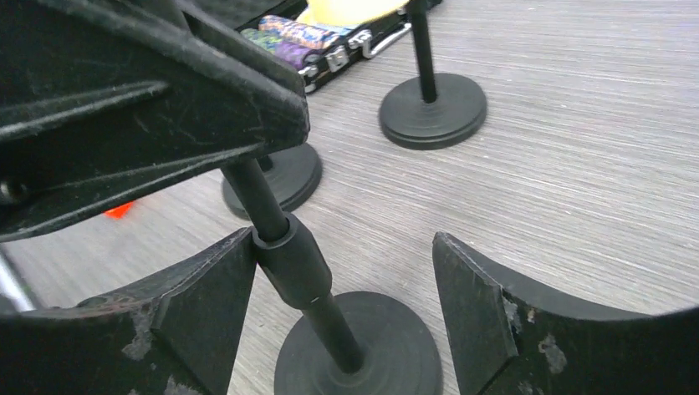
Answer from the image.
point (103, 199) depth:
0.089 m
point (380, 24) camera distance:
0.496 m
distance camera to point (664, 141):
0.297 m
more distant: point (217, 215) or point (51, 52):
Point (217, 215)
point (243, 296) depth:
0.132 m
